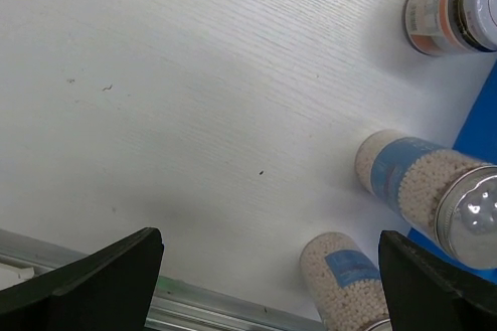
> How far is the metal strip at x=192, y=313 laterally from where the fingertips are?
left 79 mm
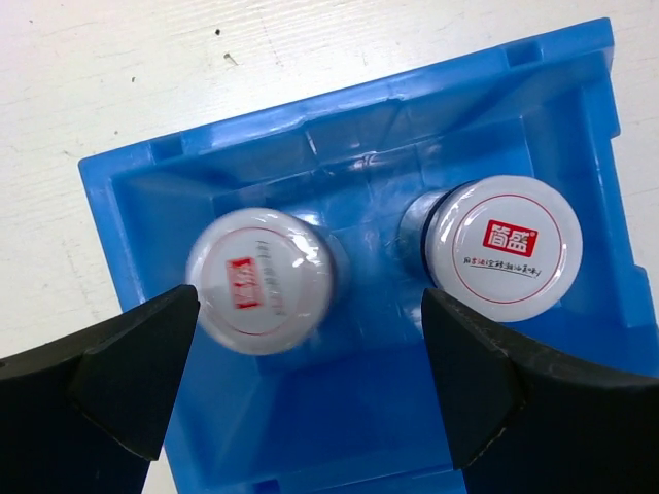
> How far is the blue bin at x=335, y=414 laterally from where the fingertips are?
right 12 mm
